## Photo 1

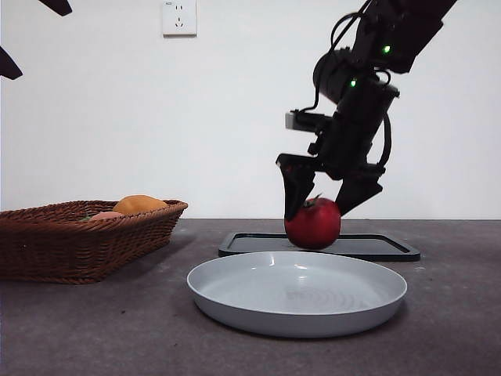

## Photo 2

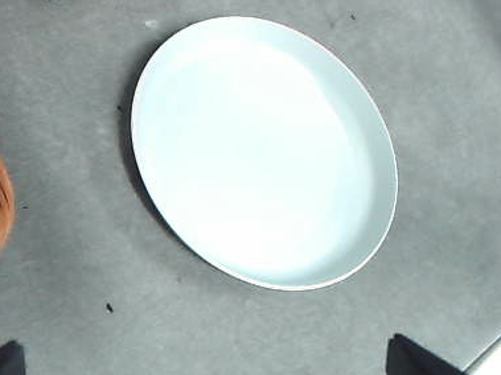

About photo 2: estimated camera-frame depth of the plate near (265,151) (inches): 15.5
